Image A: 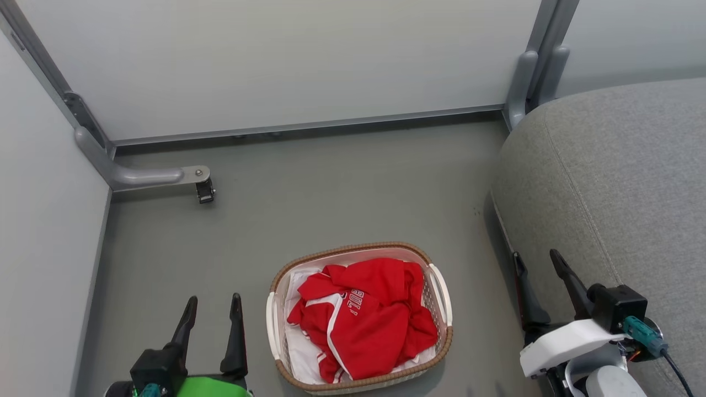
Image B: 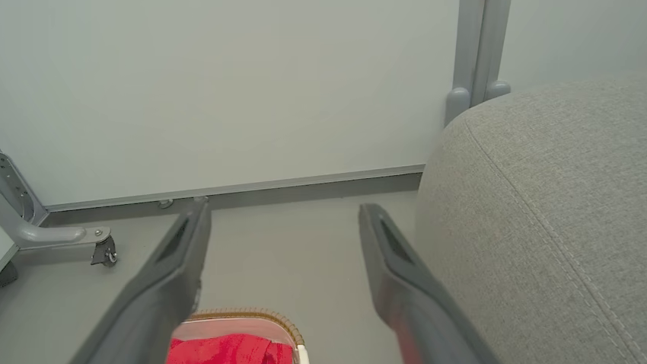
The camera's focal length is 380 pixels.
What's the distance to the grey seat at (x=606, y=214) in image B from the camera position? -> 27.5 centimetres
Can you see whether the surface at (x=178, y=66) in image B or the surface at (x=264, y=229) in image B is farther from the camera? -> the surface at (x=264, y=229) in image B
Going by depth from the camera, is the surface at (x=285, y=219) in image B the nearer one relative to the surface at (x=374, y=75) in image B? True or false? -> false
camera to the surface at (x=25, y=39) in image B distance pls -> 63.9 centimetres
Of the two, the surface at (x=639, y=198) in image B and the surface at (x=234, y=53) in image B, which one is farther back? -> the surface at (x=234, y=53) in image B
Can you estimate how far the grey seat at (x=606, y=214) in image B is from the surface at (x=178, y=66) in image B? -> 66.2 centimetres
